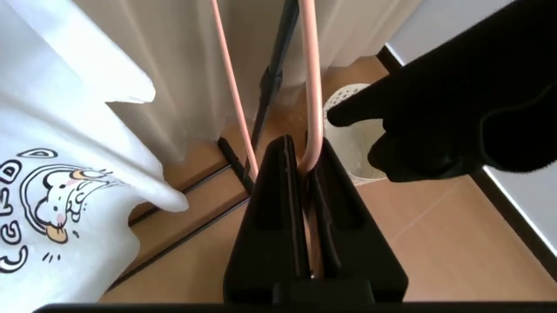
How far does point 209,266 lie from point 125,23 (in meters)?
0.894

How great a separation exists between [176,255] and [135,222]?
201mm

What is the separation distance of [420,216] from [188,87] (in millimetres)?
1145

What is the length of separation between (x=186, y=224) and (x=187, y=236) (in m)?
0.048

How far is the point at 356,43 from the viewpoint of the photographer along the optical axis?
1.263 meters

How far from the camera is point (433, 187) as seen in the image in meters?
1.358

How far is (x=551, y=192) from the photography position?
1127 mm

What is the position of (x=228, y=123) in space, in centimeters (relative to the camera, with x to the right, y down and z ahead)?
(-20.8, -13.8, 126.9)

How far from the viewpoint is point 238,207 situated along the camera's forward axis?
1.178 m

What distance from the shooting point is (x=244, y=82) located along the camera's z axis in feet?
3.136

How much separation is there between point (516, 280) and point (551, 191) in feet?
1.493

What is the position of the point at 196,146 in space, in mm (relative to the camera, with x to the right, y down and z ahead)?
(-341, -37, 1234)

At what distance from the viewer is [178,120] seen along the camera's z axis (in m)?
0.985

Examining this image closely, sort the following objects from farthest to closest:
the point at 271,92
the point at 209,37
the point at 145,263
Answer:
the point at 145,263 → the point at 209,37 → the point at 271,92

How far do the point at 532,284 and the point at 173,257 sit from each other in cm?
159.2

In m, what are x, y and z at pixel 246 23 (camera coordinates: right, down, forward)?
(-0.069, -0.319, 0.690)

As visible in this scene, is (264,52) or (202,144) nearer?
(264,52)

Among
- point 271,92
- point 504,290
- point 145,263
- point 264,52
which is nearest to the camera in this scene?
point 271,92

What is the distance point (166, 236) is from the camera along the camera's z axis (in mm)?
1100

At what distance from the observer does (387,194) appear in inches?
51.38

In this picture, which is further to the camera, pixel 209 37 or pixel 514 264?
pixel 514 264

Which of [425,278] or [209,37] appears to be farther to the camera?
[425,278]

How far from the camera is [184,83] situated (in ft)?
2.474
